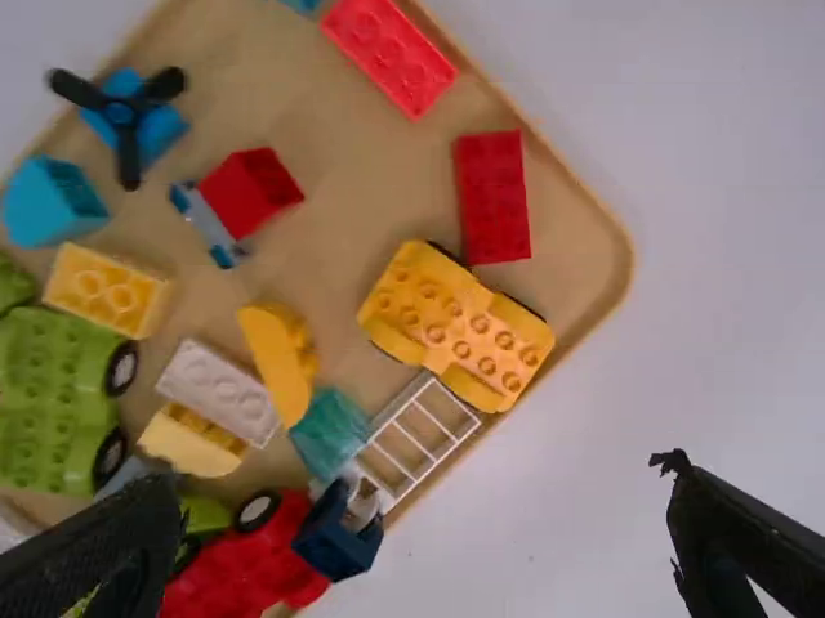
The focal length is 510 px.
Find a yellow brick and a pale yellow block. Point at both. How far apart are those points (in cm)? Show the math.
Yellow brick: pixel (107, 290), depth ≈ 24.1 cm
Pale yellow block: pixel (195, 439), depth ≈ 24.8 cm
Gap across the image ≈ 8.4 cm
Depth gap = 24.8 − 24.1 = 0.7 cm
Distance = √(gap across the image² + depth gap²) = √(8.4² + 0.7²) = 8.4 cm
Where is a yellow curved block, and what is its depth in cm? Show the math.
Pixel: (279, 361)
Edge pixels: (263, 304), (306, 411)
Span in the image = √((306 − 263)² + (411 − 304)²) = 115 px
Actual span ≈ 5.7 cm
Distance = focal length × actual span ÷ span in the image = 510 × 5.7 ÷ 115 = 25.3 cm
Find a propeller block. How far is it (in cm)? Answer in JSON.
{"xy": [134, 115], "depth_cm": 22.8}
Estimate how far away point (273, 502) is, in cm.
27.1
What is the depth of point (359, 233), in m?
0.269
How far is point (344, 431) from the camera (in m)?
0.264
